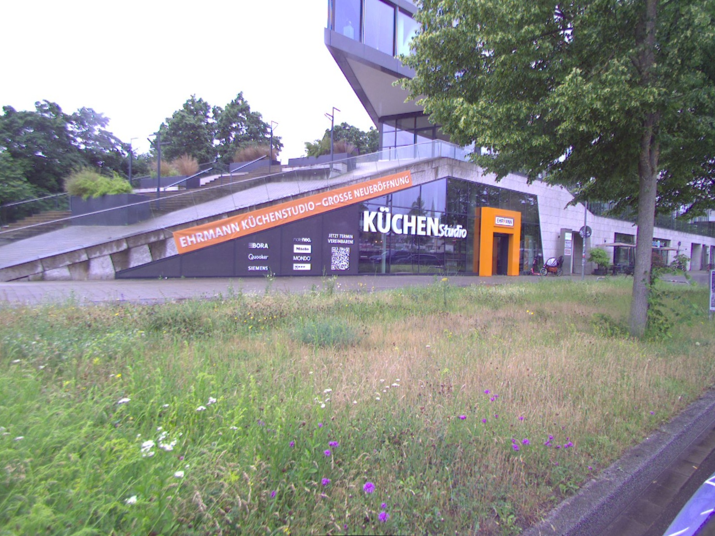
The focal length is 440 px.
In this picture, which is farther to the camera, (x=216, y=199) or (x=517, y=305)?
(x=216, y=199)

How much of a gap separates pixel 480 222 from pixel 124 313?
23021 millimetres

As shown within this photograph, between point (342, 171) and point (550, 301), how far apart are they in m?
14.5

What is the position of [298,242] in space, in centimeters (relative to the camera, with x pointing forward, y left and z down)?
(1895, 252, -105)

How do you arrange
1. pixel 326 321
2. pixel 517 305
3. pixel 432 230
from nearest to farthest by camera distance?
pixel 326 321 < pixel 517 305 < pixel 432 230

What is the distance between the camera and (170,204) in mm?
19727

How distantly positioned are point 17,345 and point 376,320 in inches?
197

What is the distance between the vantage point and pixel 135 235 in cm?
1519

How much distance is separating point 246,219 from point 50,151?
26.8 m

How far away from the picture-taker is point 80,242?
1462cm

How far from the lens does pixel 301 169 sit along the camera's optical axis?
22987 millimetres

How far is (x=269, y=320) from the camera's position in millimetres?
7296

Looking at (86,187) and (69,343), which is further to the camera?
(86,187)

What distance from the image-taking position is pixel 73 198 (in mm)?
19060

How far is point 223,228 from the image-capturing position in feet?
55.7

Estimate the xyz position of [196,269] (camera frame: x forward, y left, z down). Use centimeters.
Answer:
(1647, 595, 4)

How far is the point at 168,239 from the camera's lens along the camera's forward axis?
51.8ft

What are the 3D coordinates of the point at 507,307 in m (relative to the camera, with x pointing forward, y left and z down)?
(9.66, -3.28, 0.83)

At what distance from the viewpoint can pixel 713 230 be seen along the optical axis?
6617 cm

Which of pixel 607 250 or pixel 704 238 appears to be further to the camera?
pixel 704 238

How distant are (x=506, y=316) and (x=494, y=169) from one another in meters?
3.19

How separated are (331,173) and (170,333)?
17.4m

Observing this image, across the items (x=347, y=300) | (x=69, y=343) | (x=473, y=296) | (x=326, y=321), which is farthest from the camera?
(x=473, y=296)
